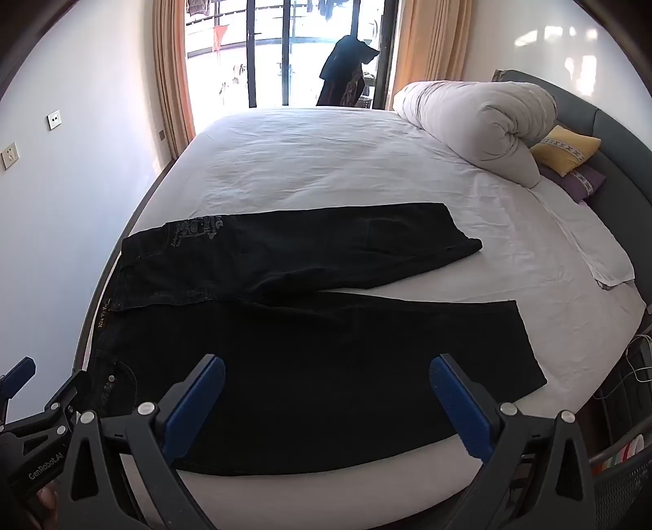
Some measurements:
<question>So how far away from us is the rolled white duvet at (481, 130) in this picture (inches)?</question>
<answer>About 27.1 inches</answer>
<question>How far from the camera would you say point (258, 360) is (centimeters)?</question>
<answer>About 27.9 centimeters</answer>
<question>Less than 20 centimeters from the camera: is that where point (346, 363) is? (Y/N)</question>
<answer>N</answer>
